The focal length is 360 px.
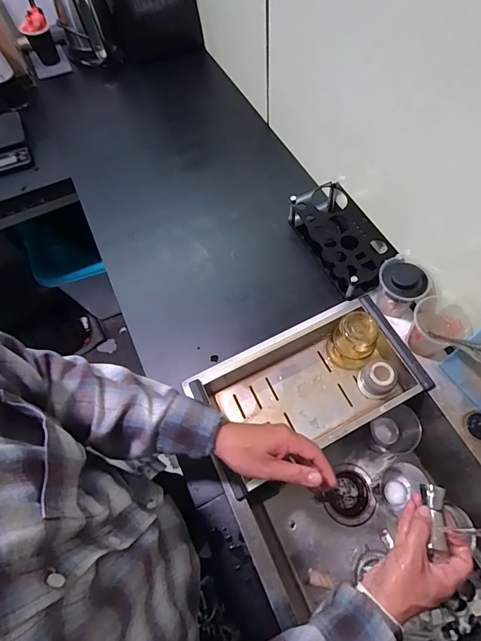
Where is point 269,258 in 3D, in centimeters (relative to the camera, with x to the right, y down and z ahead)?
(6.5, -14.0, 80.0)

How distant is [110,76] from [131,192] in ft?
1.769

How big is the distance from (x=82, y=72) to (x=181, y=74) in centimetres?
30.3

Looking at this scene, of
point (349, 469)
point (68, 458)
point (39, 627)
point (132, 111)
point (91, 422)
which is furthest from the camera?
point (132, 111)

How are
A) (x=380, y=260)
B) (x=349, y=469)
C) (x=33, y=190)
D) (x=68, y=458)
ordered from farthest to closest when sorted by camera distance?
(x=33, y=190) > (x=349, y=469) > (x=380, y=260) > (x=68, y=458)

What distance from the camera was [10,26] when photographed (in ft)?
3.398

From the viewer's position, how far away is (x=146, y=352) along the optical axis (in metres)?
0.772

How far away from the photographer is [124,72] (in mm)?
1125

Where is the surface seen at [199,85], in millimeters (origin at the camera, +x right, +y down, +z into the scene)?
(-127, -752, 1126)

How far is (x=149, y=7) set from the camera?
106.8cm

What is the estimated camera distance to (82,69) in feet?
3.727

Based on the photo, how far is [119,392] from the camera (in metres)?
0.471

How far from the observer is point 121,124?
101.6cm

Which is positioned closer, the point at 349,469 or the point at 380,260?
the point at 380,260

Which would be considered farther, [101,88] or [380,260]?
[101,88]

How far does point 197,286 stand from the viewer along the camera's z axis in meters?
0.804

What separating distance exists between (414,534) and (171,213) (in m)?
0.747

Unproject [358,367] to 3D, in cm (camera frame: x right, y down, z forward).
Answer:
(23.2, 9.0, 70.3)

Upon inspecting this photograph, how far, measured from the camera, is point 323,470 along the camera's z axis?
0.473 meters

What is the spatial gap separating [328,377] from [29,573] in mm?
546

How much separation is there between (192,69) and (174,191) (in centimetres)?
56.0

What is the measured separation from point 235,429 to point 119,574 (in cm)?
18.9

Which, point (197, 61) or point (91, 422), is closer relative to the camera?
point (91, 422)
